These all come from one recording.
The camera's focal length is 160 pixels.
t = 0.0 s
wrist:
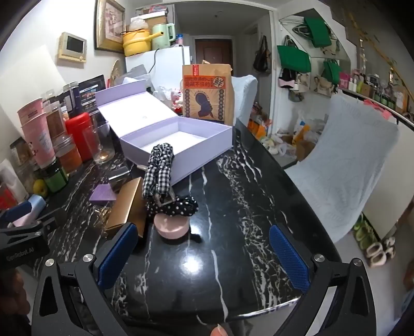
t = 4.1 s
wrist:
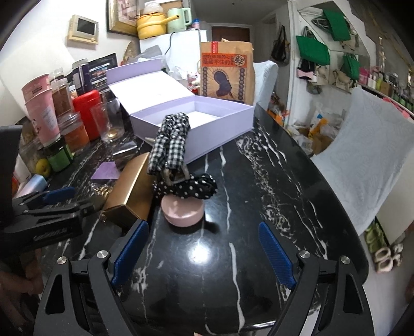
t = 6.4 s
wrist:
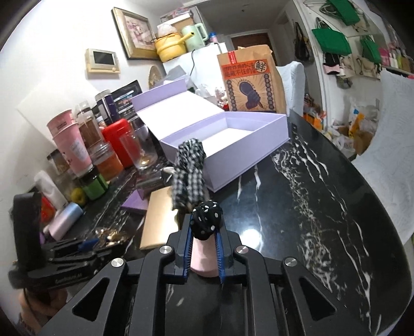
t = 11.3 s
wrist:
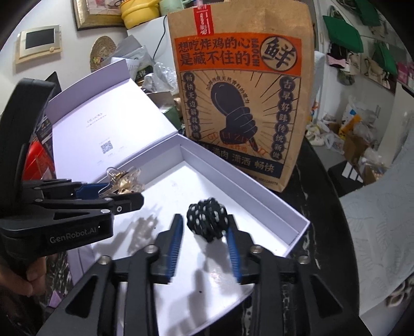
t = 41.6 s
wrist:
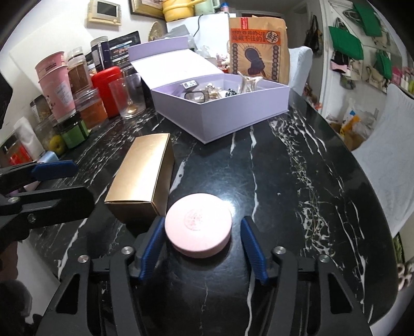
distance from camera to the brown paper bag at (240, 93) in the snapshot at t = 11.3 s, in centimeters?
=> Somewhere near 14.8cm.
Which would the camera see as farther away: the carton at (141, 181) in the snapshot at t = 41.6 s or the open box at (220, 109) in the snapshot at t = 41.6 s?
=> That would be the open box.
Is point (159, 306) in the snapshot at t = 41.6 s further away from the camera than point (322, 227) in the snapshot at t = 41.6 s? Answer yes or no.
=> No.
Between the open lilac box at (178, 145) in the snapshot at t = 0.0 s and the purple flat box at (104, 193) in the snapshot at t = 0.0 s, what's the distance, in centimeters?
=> 25.3cm
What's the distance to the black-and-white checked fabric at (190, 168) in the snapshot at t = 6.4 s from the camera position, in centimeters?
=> It's roughly 15.7cm from the lens.
